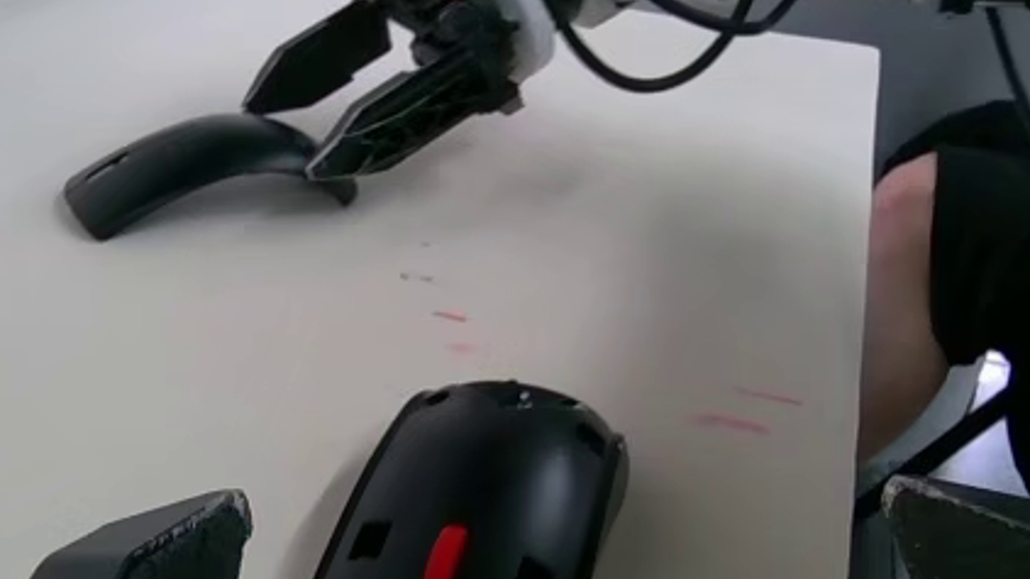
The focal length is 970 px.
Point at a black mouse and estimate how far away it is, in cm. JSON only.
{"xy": [455, 572], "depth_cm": 19.7}
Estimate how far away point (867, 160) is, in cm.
47.1
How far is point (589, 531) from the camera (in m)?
0.22
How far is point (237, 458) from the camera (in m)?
0.26
